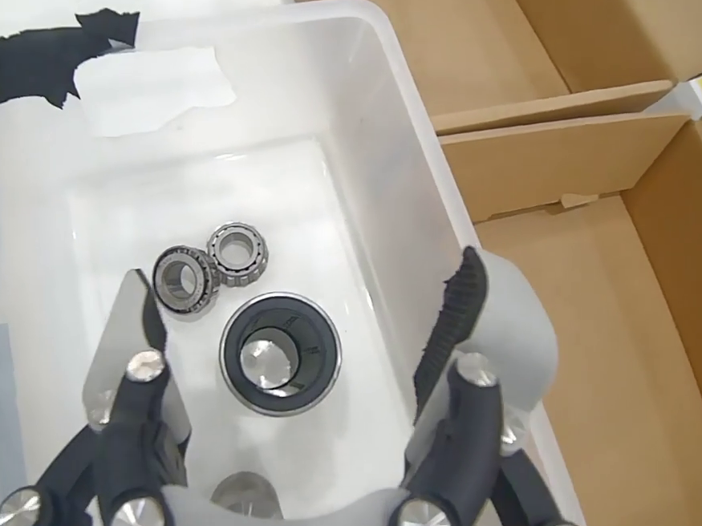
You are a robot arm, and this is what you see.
* **the large black-ringed bearing at x=291, y=315 breadth:** 5.1 centimetres
* **distance from camera to the large black-ringed bearing at x=291, y=315:** 16.7 centimetres
